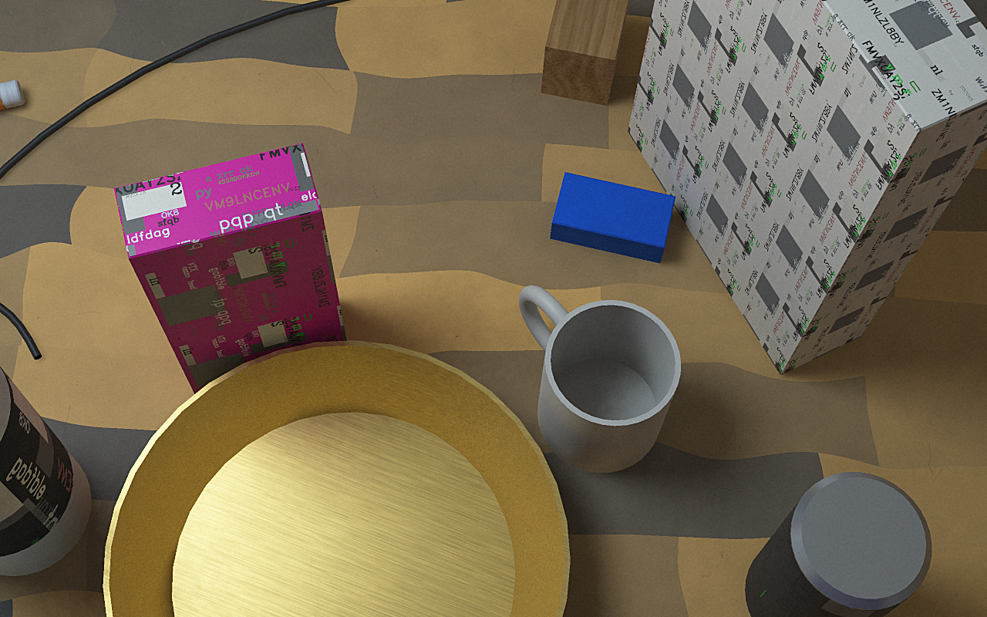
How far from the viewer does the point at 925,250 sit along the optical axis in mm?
835

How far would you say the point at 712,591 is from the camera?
743 millimetres

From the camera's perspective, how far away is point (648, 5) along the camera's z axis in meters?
0.909

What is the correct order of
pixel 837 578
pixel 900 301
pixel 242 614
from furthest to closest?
pixel 900 301
pixel 242 614
pixel 837 578

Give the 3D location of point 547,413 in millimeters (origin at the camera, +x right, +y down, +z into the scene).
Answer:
(30, 57, 742)

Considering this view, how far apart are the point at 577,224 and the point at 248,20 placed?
267 millimetres

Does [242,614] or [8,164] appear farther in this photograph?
[8,164]

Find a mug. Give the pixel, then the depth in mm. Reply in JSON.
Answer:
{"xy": [601, 379], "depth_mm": 790}

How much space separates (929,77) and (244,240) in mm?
315

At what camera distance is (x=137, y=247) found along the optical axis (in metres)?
0.627

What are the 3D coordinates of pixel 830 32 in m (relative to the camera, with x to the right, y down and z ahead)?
(0.146, -0.120, 0.588)

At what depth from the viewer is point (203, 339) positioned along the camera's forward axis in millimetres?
721

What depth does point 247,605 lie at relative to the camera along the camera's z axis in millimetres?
730

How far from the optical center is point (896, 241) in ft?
2.212

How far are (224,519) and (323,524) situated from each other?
5.5 cm

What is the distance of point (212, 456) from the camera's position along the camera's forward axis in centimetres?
75.6

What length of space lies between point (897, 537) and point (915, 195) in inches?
6.26

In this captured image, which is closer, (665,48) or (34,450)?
(34,450)
